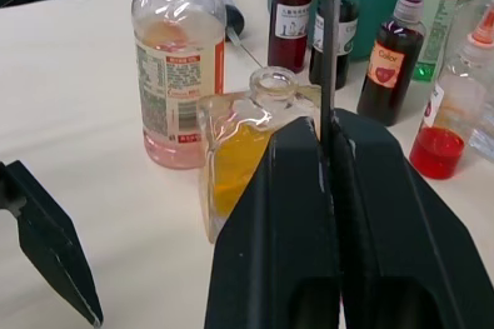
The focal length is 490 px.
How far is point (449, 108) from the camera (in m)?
0.362
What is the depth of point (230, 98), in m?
0.305
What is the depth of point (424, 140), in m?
0.382
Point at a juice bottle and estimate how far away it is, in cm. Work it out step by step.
Position in the image: (178, 11)
Opposite edges: (134, 30), (224, 30)
Size in pixels = 224 - 134 = 90 px
Actual size: about 5.8 cm
Depth = focal length * actual size / size in pixels = 490 * 5.8 / 90 = 31.6 cm
